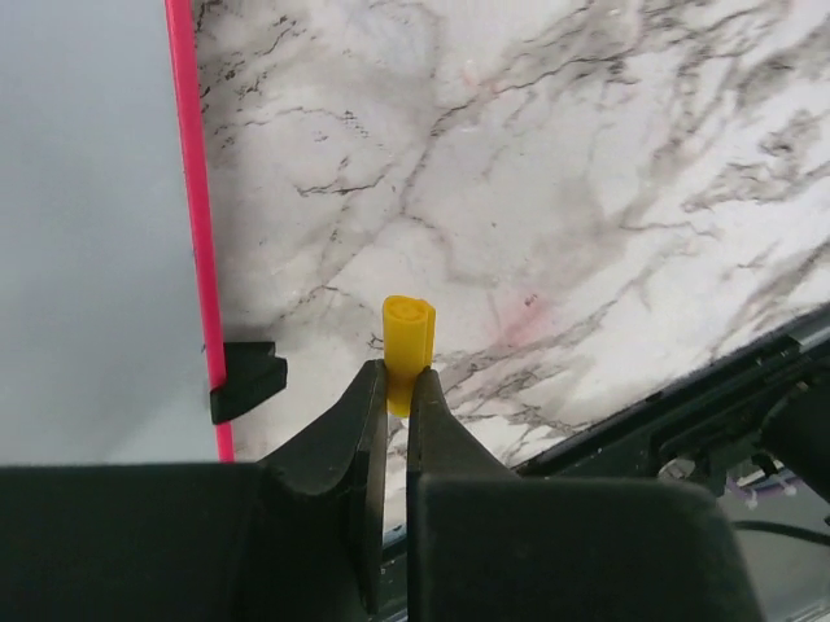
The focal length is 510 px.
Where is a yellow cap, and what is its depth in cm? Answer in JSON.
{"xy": [407, 316], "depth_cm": 12.7}
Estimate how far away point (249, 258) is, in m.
0.180
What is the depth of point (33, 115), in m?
0.103
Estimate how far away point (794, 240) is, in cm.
26.2
